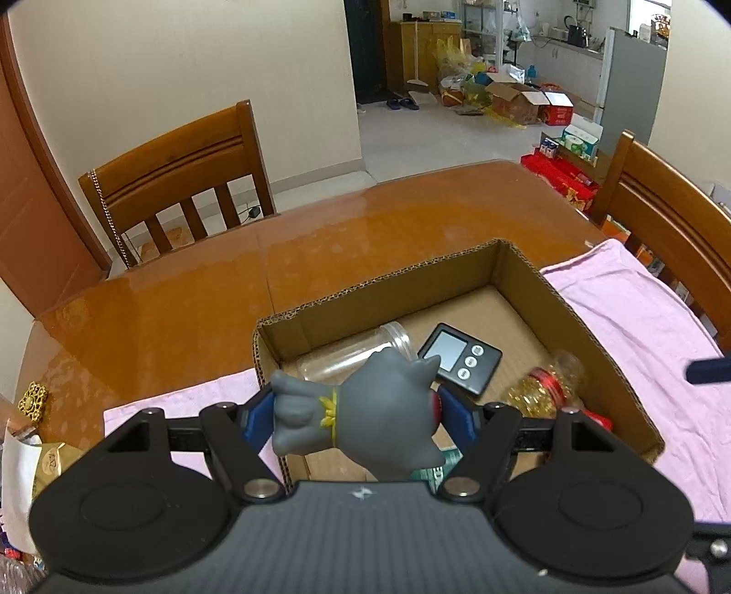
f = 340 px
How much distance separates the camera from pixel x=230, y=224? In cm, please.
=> around 70.4 cm
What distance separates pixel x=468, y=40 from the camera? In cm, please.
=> around 284.9 cm
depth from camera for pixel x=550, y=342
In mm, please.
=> around 287 mm
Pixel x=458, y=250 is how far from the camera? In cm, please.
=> around 41.6 cm
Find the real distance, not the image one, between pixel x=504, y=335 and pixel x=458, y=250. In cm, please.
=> around 14.5 cm
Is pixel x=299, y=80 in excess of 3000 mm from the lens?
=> no
